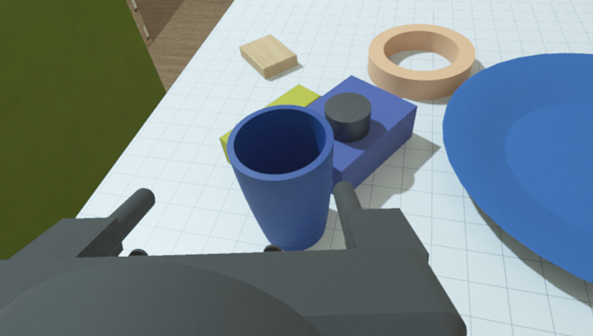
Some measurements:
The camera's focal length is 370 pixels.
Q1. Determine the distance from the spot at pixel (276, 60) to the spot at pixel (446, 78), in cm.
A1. 18

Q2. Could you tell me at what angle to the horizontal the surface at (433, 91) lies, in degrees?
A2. 90

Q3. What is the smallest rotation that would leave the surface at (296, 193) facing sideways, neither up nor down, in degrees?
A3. 2

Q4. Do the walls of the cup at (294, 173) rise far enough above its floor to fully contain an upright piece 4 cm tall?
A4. Yep.

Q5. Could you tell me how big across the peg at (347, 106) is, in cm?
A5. 4

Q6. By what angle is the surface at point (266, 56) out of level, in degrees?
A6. 0

